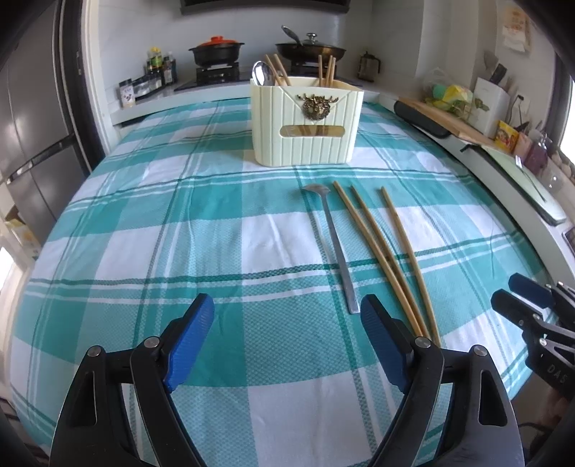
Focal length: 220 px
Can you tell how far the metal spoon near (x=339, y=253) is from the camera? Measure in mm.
212 mm
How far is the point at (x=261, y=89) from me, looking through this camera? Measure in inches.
9.3 in
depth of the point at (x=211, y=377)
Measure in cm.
13.0 cm
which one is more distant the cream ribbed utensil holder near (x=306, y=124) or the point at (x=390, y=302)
the cream ribbed utensil holder near (x=306, y=124)
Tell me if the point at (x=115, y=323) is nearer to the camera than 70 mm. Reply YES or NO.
NO
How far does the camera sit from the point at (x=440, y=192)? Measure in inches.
12.1 in
